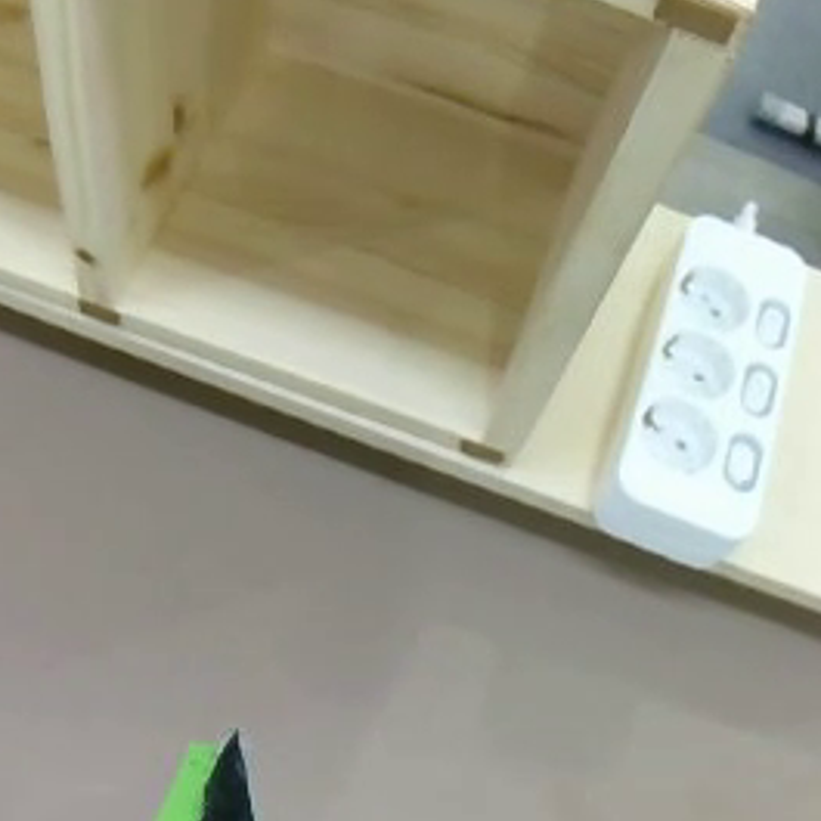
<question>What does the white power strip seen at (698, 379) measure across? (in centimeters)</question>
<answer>7.0 cm</answer>
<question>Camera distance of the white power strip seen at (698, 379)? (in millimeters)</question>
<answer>519 mm</answer>
